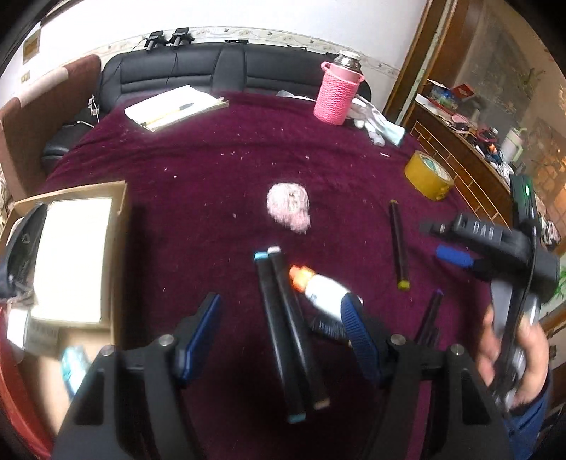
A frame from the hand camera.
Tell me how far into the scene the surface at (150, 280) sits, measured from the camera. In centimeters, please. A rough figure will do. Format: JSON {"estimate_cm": 17}
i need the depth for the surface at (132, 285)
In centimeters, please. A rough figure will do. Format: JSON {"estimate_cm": 16}
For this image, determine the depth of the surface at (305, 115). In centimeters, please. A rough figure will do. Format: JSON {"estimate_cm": 45}
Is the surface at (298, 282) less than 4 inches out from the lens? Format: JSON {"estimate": false}
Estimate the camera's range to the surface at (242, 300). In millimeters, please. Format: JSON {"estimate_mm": 181}
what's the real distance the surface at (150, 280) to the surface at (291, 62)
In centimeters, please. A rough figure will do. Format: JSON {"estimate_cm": 146}
